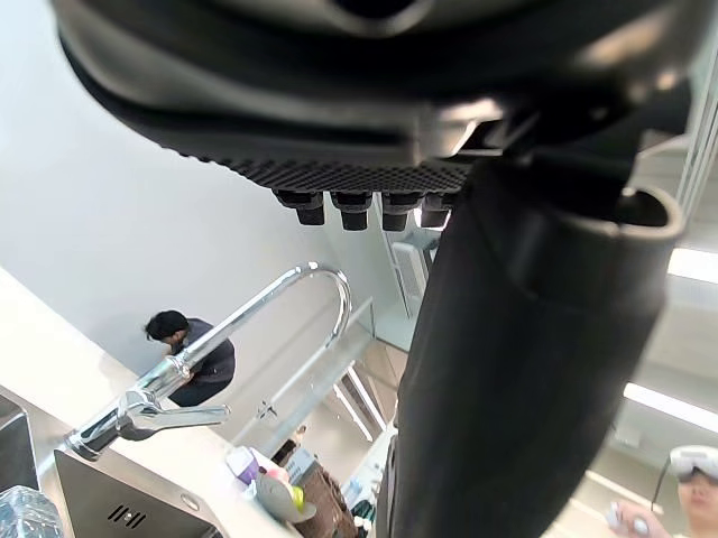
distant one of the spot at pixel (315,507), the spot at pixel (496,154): the spot at pixel (315,507)
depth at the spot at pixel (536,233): 48 mm
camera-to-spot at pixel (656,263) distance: 47 mm
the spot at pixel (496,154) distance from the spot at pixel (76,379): 802 mm
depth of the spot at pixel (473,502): 65 mm
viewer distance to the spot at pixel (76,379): 601 mm
